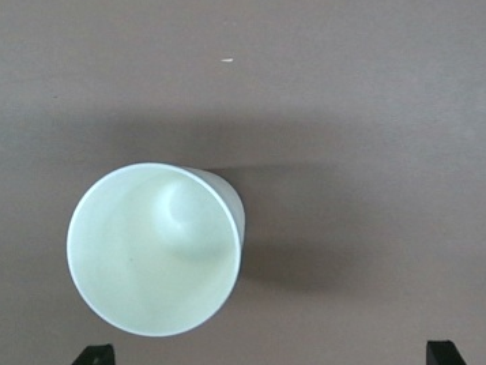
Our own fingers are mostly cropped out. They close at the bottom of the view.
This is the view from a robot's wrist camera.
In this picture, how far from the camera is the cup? Around 0.302 m.
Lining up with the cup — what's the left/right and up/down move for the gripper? Left by 0.074 m and up by 0.002 m.
